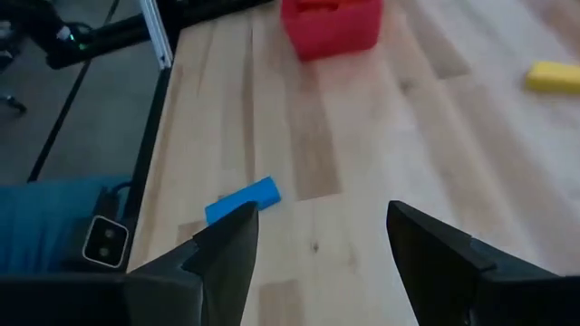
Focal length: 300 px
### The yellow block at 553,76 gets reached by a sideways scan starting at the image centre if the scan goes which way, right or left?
right

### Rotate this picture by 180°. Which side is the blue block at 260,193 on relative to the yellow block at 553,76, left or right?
right

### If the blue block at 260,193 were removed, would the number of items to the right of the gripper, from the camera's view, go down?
no

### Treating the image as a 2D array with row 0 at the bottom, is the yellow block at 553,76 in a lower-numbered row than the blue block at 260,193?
no

